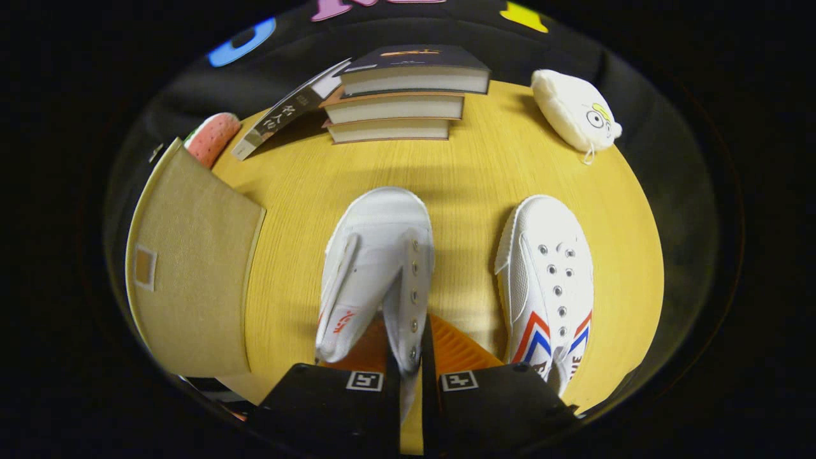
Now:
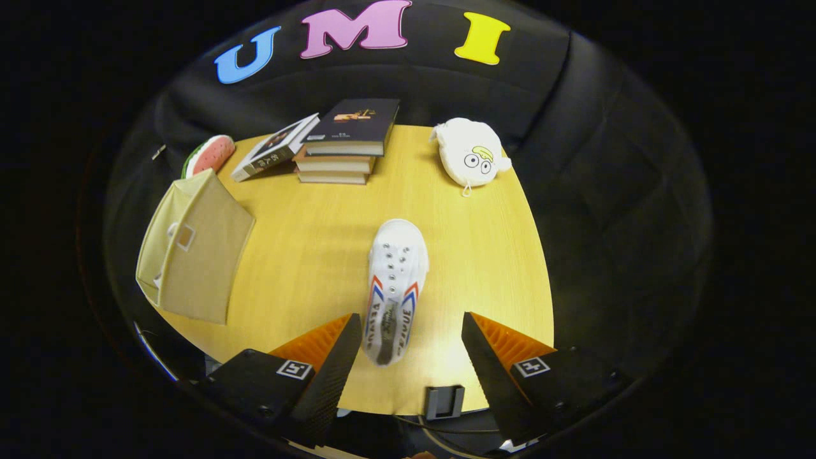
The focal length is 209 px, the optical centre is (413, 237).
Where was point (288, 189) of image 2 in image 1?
[314, 156]
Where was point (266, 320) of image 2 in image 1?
hidden
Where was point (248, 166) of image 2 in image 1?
[252, 134]
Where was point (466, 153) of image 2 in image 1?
[587, 109]
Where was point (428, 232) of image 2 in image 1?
hidden
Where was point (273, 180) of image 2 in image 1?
[290, 148]
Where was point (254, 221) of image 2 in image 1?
[264, 213]
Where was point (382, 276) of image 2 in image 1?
[546, 311]
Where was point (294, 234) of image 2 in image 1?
[334, 228]
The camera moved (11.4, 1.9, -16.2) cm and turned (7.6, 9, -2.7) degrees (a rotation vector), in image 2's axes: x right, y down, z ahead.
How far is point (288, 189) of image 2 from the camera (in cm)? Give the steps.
In image 1: (314, 156)
Lens distortion: too large to triangulate
Estimated depth ≈ 42.1 cm
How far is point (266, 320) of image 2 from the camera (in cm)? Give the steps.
In image 1: hidden, so can't triangulate
Estimated depth ≈ 26.8 cm
